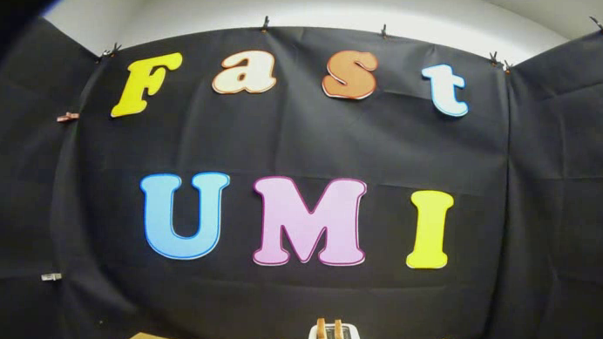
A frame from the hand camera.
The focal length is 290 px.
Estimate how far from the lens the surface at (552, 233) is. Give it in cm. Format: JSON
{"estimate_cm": 70.0}
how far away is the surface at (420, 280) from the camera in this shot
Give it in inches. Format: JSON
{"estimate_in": 32.0}
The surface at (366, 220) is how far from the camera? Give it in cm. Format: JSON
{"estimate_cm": 87.4}
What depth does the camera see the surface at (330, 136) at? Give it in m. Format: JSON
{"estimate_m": 0.976}
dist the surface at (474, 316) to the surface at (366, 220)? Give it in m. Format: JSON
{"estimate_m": 0.609}
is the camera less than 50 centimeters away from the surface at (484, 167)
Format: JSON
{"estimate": false}
